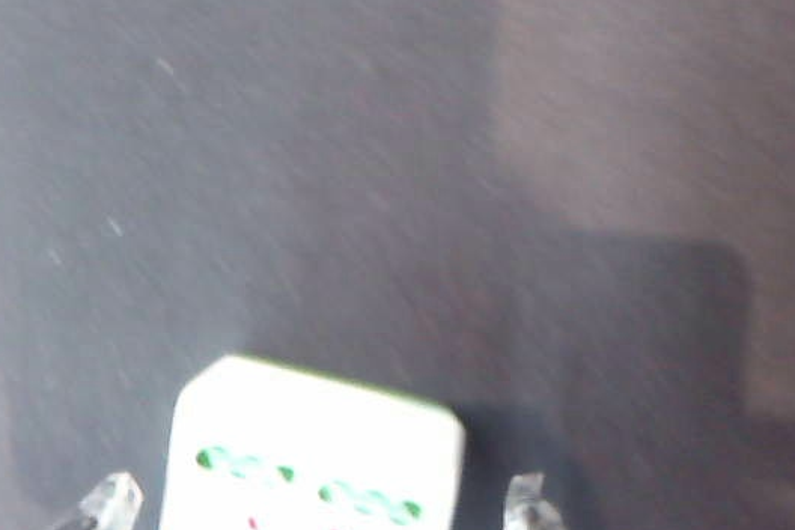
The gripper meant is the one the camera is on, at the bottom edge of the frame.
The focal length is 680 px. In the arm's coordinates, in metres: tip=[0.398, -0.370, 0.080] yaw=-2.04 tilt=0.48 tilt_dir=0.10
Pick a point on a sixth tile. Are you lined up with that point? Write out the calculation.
Sixth tile: pixel (312, 485)
Going straight down, the gripper lands at: (341, 473)
Gap right in the image ~ -0.004 m
Gap up in the image ~ -0.002 m
Image right, in the arm's axes = (cos(yaw), sin(yaw)) = (cos(-2.04), sin(-2.04)) = (-0.452, -0.892)
Image up, in the arm's axes = (-sin(yaw), cos(yaw)) = (0.892, -0.452)
Move = gap right * image right + gap up * image up = -0.004 * (-0.452, -0.892) + (-0.002) * (0.892, -0.452) = (0.000, 0.004) m
Goal = tip + move = (0.398, -0.370) + (0.000, 0.004) = (0.398, -0.366) m
Distance to move = sqrt(0.000**2 + 0.004**2) = 0.004 m
Lined up (within 0.02 m)? 0.004 < 0.02, so yes
